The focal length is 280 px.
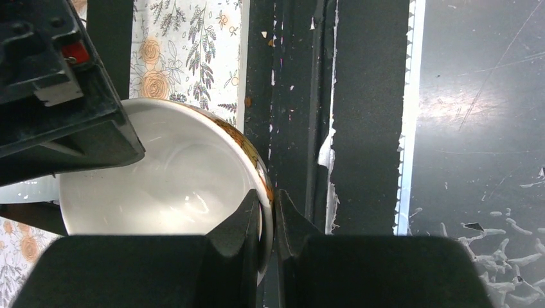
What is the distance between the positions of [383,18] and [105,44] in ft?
0.846

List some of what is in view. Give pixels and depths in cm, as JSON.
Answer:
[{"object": "bowl", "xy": [167, 186], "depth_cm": 17.4}]

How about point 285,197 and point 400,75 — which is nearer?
point 285,197

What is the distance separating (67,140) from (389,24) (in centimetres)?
23.7

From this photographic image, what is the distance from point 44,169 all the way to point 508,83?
0.291 meters

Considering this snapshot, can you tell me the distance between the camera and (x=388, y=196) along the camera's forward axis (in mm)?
235

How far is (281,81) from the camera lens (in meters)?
0.263

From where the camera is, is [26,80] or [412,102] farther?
[412,102]

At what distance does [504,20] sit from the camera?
0.662 feet

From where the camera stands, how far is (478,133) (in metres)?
0.212

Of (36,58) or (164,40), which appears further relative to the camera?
(164,40)

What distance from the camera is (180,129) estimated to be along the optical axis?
0.151 metres

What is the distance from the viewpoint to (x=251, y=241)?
0.077 m

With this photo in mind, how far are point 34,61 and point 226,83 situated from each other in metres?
0.222

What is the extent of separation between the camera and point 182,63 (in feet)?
0.983

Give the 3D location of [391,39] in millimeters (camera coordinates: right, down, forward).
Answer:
(97, -98, 227)

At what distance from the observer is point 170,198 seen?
17.6 cm

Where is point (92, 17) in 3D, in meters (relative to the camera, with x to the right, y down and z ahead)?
(-0.166, -0.128, 0.250)
